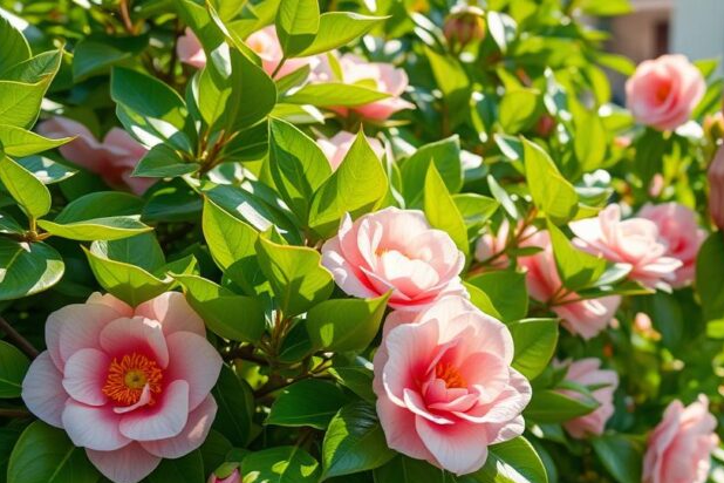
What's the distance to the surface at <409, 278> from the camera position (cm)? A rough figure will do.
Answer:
82 cm.
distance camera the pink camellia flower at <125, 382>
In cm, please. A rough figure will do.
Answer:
82 cm.
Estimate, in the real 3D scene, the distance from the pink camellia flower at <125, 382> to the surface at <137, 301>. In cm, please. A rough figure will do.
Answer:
4 cm.
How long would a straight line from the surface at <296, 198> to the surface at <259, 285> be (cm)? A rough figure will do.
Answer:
5 cm.
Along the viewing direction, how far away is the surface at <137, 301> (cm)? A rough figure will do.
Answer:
82 cm.
